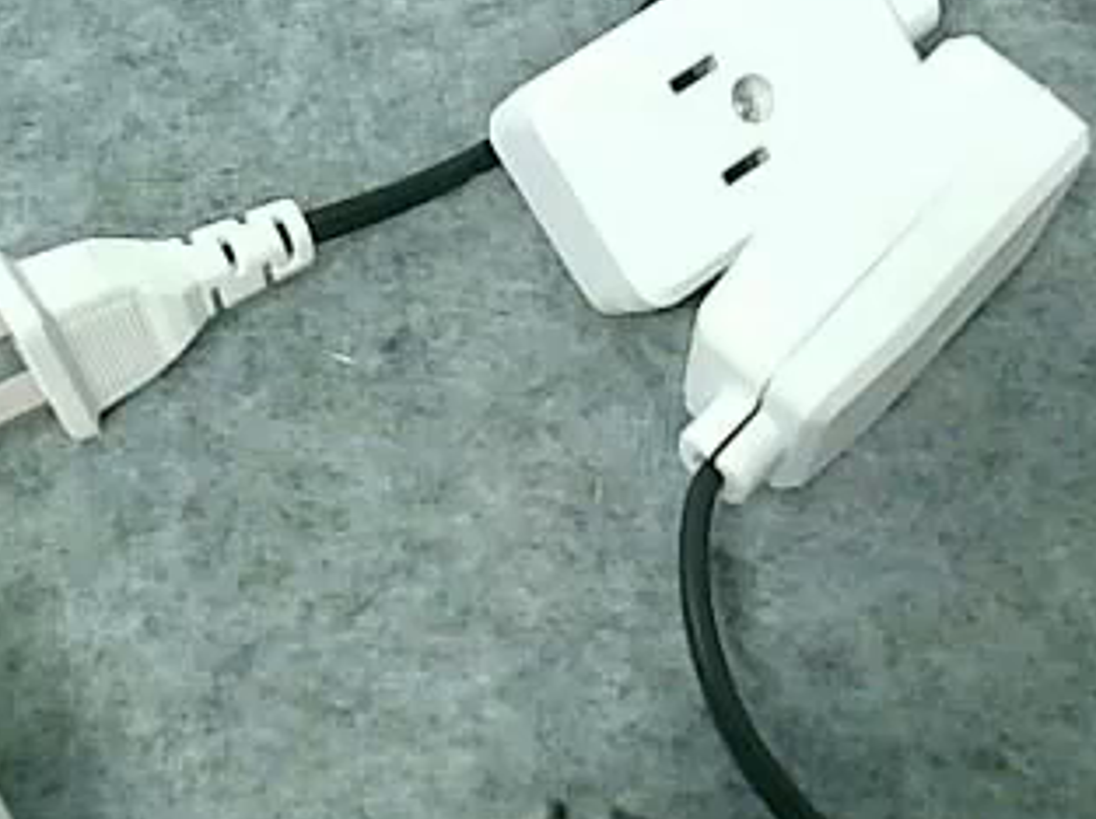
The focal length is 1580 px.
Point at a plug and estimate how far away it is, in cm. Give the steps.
Pixel: (99, 309)
Edges: (79, 242), (108, 411)
Size in pixels = √((108 − 79)² + (411 − 242)²) = 171 px
Physical size ≈ 2.1 cm
Distance = focal length × physical size ÷ size in pixels = 1580 × 2.1 ÷ 171 = 19.4 cm
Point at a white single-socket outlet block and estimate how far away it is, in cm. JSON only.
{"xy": [646, 152], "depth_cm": 18.3}
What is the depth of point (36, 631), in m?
0.189
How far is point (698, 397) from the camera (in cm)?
18.4
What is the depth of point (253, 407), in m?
0.201
